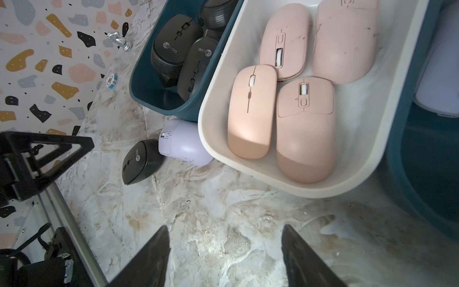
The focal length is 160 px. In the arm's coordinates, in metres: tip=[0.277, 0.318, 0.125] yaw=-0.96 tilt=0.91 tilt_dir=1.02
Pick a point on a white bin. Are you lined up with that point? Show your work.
White bin: at (323, 191)
Where the gripper would land, going straight down: (269, 220)
Offset right in the image ~ 0.056 m
Offset up in the image ~ 0.024 m
Image right, in the arm's axes = (cos(yaw), sin(yaw)) = (cos(-0.96), sin(-0.96)) = (0.574, -0.819)
Image up, in the arm's axes = (-sin(yaw), cos(yaw)) = (0.819, 0.574)
Move = offset right * image right + offset up * image up = 0.056 * (0.574, -0.819) + 0.024 * (0.819, 0.574) = (0.052, -0.032) m
Goal = tip + move = (0.277, 0.318) + (0.052, -0.032) = (0.329, 0.286) m
Distance to move = sqrt(0.052**2 + (-0.032)**2) = 0.061 m
Lined up (within 0.02 m)? 0.061 >= 0.02, so no
